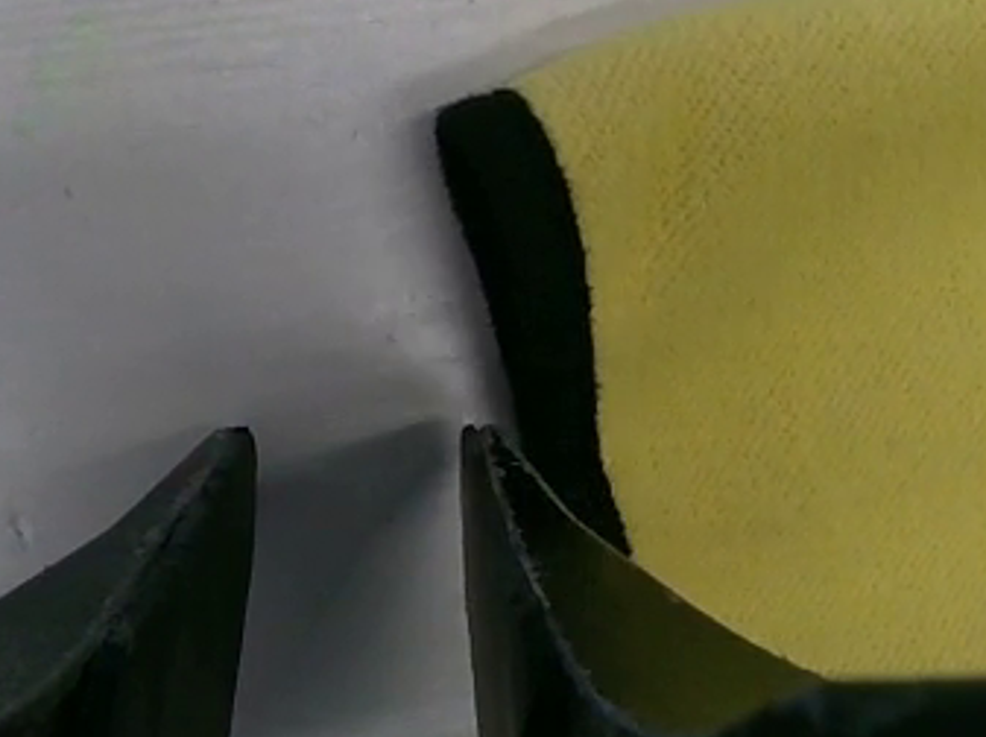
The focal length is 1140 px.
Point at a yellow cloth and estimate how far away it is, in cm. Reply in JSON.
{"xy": [961, 232], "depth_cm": 17.4}
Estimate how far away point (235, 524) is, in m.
0.122
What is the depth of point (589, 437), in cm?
16.2
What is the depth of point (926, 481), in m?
0.177
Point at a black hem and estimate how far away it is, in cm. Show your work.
Location: (504, 176)
Edges: (499, 339), (589, 313)
Apparent size = sqrt((589 - 499)**2 + (339 - 313)**2) = 94 px
Real size ~ 1.3 cm
Distance = focal length * real size / apparent size = 1140 * 1.3 / 94 = 15.8 cm
